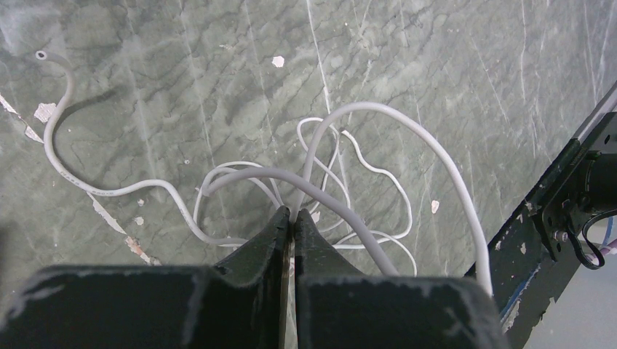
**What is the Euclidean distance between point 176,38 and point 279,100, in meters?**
roughly 0.061 m

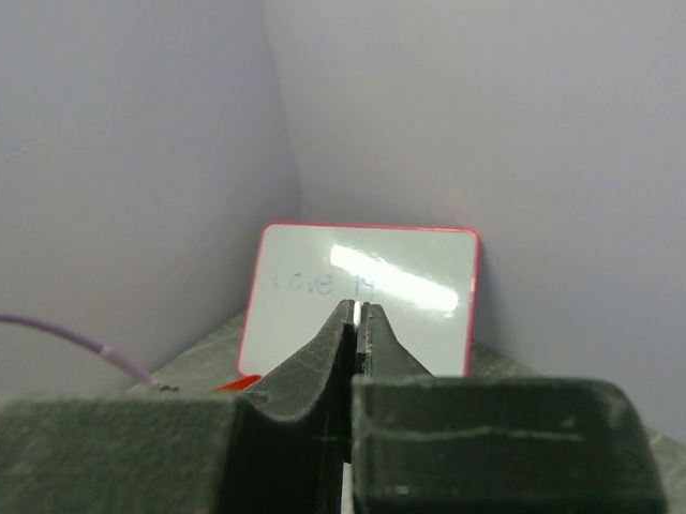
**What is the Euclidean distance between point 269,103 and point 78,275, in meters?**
roughly 0.462 m

